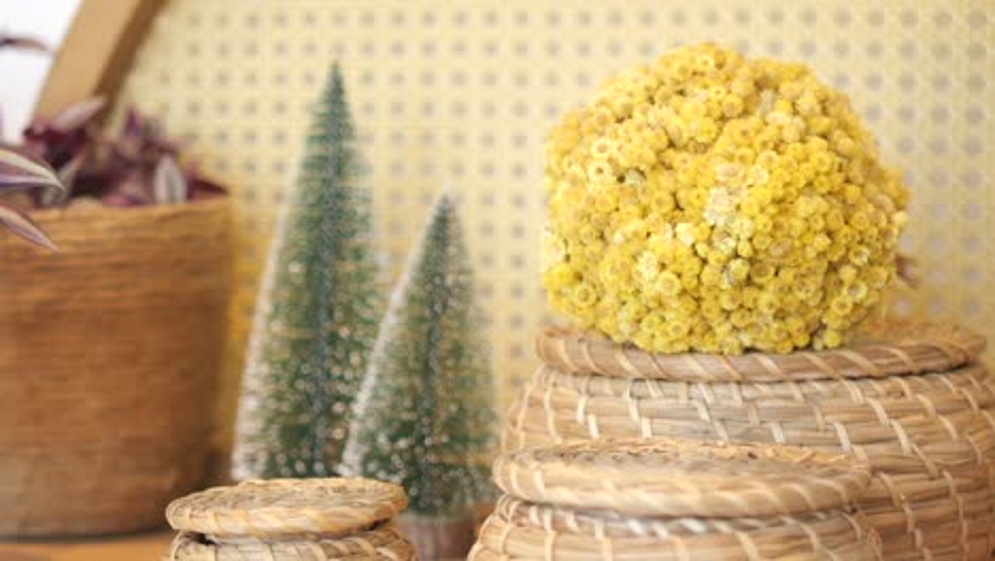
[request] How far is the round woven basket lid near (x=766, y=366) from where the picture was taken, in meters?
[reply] 0.904 m
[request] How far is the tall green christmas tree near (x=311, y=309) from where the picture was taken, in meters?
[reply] 1.098 m
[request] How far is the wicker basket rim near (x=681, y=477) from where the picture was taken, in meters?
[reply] 0.786 m
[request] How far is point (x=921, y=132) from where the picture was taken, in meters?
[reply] 1.124 m
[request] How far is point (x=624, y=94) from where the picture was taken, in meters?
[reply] 0.939 m
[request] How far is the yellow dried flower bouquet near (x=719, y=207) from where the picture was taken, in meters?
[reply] 0.893 m
